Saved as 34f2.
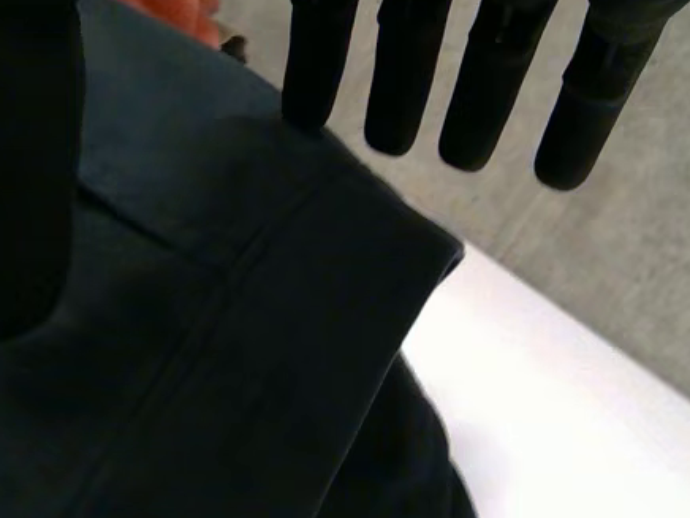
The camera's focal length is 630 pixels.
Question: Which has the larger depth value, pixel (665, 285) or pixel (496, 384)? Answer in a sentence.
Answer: Pixel (665, 285) sits farther back.

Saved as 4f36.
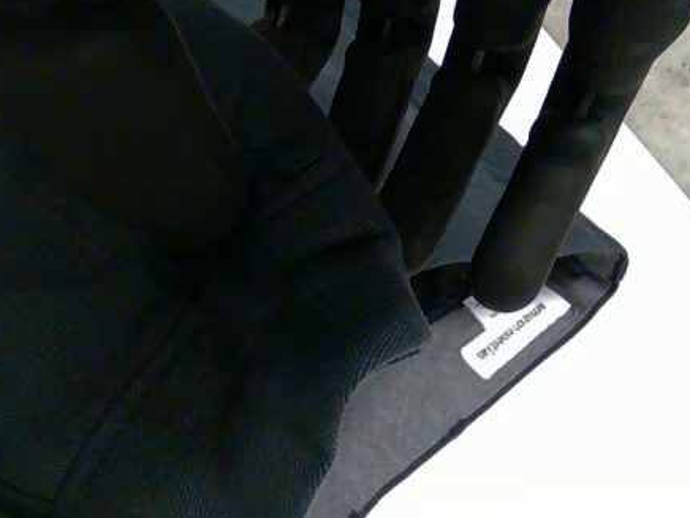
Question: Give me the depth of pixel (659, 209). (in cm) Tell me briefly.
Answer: Depth: 58.0 cm.

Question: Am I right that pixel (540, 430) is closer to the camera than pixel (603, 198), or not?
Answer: yes

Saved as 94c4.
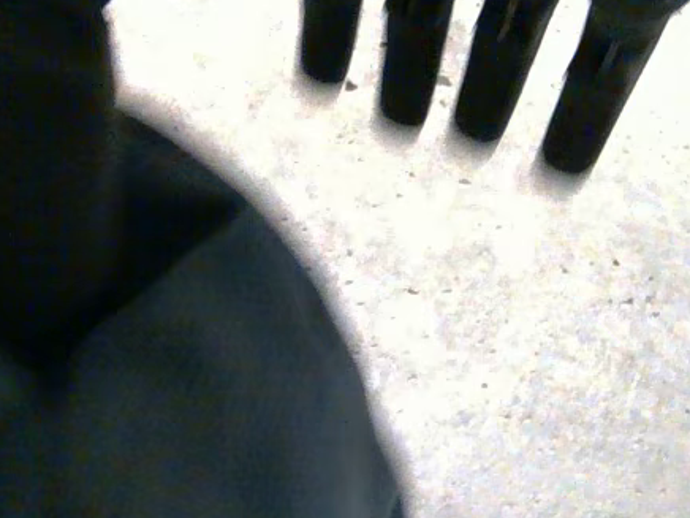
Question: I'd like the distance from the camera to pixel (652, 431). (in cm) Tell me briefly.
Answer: Around 60.3 cm.

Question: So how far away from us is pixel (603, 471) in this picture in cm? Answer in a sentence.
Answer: That's 59.9 cm.

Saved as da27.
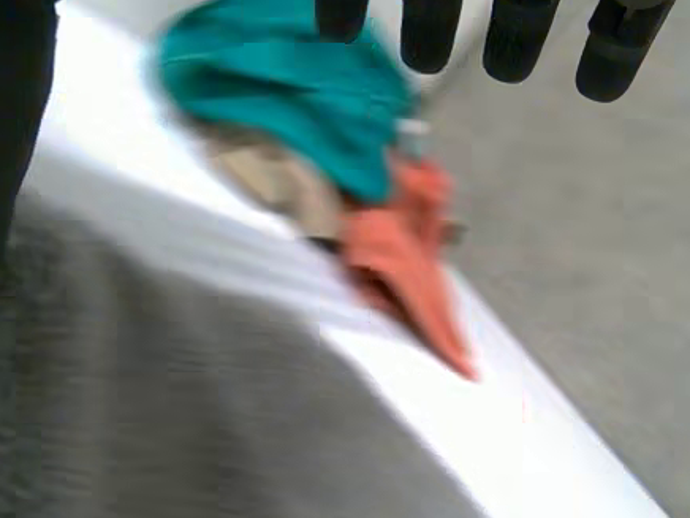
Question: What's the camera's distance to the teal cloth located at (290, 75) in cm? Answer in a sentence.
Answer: I'd estimate 52.0 cm.

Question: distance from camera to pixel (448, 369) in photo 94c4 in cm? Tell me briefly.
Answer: Approximately 54.0 cm.

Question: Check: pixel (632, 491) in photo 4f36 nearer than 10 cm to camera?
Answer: no

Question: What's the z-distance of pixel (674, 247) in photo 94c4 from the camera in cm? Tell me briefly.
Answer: Maybe 57.2 cm.

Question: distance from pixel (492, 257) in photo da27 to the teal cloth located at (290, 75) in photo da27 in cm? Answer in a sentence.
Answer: That's roughly 38.4 cm.

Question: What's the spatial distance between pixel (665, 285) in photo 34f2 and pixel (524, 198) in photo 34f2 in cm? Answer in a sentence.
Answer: I get 13.7 cm.

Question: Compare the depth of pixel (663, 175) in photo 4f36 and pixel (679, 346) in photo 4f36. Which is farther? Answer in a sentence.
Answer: The farther one is pixel (663, 175) in photo 4f36.

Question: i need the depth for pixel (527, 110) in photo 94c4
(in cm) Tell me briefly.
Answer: Somewhere near 51.5 cm.

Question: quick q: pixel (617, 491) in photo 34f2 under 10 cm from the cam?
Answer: no

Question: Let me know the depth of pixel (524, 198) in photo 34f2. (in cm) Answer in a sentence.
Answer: It's 57.1 cm away.

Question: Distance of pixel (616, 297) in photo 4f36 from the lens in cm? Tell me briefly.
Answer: Roughly 40.9 cm from the viewpoint.

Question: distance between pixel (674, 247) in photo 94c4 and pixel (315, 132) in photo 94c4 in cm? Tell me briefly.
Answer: Straight line: 34.2 cm.

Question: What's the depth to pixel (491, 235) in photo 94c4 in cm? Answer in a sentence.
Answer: Its depth is about 52.7 cm.

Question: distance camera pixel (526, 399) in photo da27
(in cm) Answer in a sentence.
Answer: Pixel (526, 399) in photo da27 sits about 57.1 cm away.

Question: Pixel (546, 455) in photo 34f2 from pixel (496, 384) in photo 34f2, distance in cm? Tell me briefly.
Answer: Just about 5.1 cm.

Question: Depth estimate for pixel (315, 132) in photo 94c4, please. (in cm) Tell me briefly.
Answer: Close to 47.8 cm.

